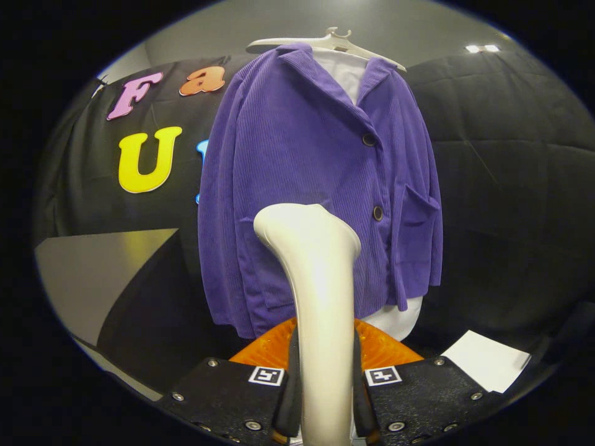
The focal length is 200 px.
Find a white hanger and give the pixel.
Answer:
(326, 41)

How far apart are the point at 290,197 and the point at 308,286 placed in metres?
0.160

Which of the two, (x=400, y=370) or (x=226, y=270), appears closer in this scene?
(x=400, y=370)

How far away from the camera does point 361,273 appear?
0.248m

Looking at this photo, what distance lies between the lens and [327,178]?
26.2cm

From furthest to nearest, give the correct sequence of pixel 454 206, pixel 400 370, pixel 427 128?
pixel 427 128, pixel 454 206, pixel 400 370

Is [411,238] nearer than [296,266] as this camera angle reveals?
No

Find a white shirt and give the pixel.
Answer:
(347, 72)

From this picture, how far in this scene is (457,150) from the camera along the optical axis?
1.745 feet

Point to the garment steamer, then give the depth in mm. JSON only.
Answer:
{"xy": [320, 291], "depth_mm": 113}

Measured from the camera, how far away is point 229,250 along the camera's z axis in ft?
0.809

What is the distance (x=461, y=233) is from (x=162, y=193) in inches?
44.81

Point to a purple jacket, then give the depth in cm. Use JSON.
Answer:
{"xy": [307, 167], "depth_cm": 25.6}

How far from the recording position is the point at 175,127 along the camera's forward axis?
2.134ft

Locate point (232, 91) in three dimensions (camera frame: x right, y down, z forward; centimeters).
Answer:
(-10.9, -23.2, 23.8)

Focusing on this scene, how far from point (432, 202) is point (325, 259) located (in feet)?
0.936

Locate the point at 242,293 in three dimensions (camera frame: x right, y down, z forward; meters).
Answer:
(-0.074, 0.103, 0.243)

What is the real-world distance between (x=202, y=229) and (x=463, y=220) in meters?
0.762

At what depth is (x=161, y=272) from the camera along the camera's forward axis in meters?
0.206

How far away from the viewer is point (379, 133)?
0.267 meters

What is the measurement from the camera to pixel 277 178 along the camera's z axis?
248 mm
